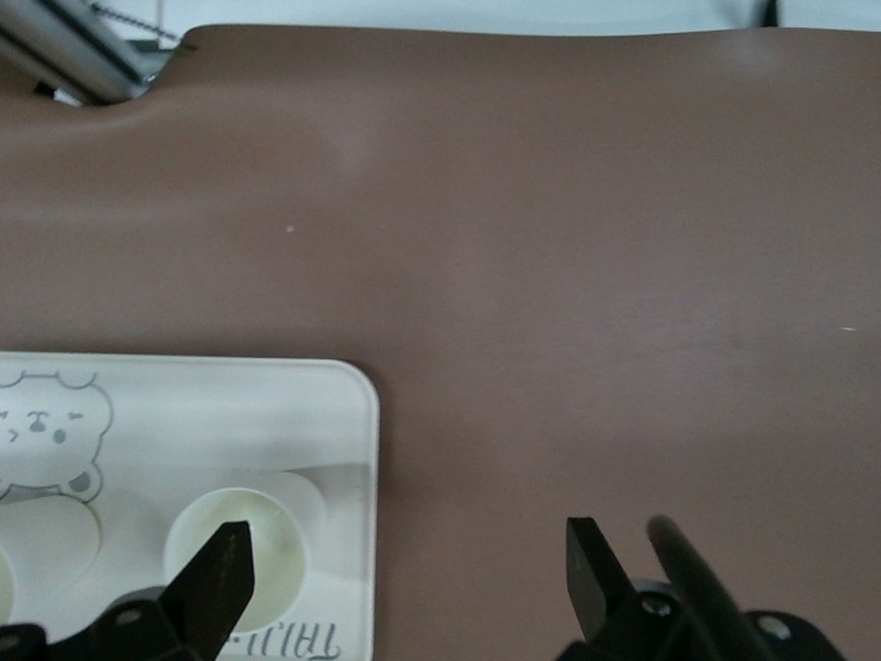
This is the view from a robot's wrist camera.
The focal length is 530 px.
- TCP correction for the cup at [50, 536]: Left 22cm, then down 8cm
- the cup at [50, 536] forward offset from the gripper tips along the approach axis: 15cm
- end effector tip to the tray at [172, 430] distance: 26cm
